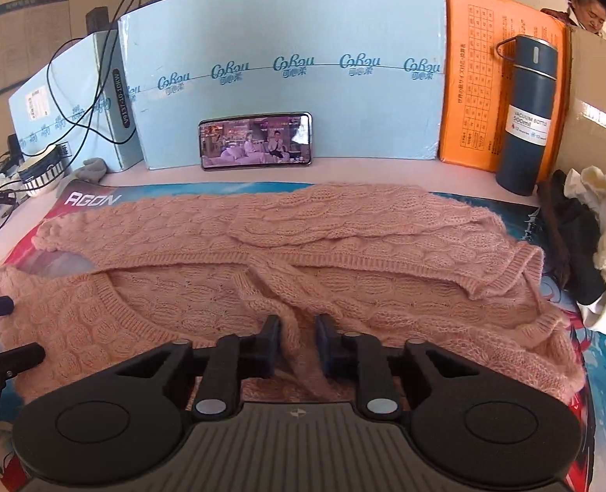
**Question:** Point to the dark bottle.
**Answer:** [528, 118]

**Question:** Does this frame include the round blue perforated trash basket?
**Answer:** No.

**Question:** What's the depth of the phone in this frame? No need to be exact. Spell it out.
**Answer:** Thirty-nine centimetres.

**Question:** Please estimate how far the printed desk mat at pixel [87, 200] lies from the spot at [332, 255]. No need to be exact. Spell it out.
**Answer:** Forty centimetres.

**Question:** Measure the spot at [536, 252] to the spot at [291, 6], straight line. No need to be exact. Spell it out.
**Answer:** Thirty-nine centimetres.

